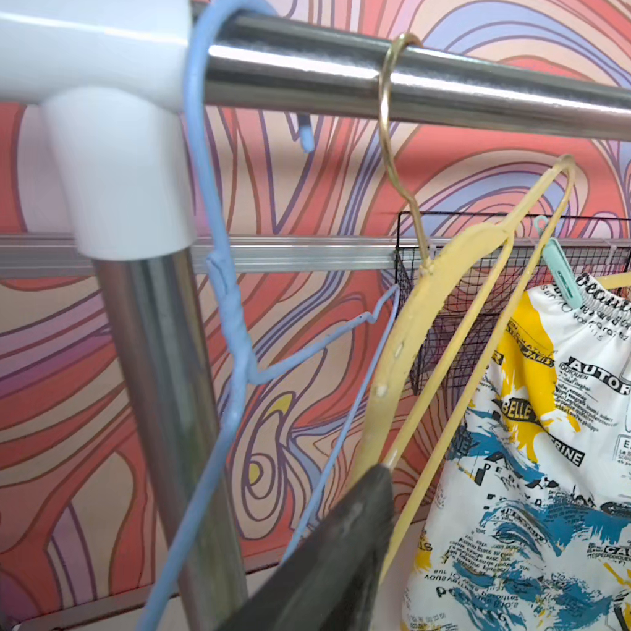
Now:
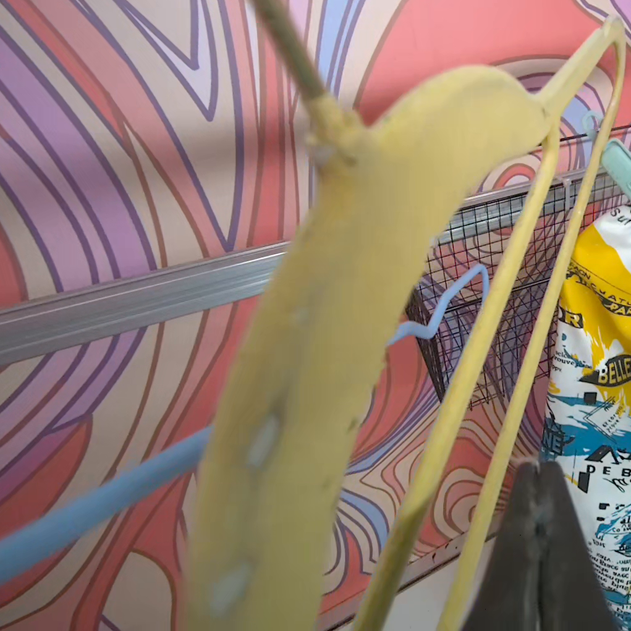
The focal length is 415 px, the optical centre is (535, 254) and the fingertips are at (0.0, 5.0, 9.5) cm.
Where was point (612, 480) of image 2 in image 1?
[501, 478]
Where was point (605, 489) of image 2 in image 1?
[494, 484]
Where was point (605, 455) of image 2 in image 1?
[499, 459]
